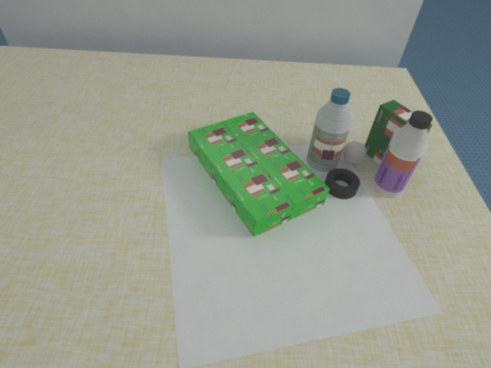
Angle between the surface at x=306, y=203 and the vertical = 1 deg
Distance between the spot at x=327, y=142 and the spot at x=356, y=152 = 73 millimeters
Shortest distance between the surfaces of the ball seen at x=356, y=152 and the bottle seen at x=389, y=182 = 37 millimeters
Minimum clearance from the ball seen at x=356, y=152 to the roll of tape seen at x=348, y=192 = 29 millimeters
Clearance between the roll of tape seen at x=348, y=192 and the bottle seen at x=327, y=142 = 12 millimeters
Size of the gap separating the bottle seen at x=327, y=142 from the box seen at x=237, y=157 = 36 millimeters
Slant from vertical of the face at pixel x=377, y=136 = 0 deg
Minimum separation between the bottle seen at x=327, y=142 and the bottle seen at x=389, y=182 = 68 millimeters
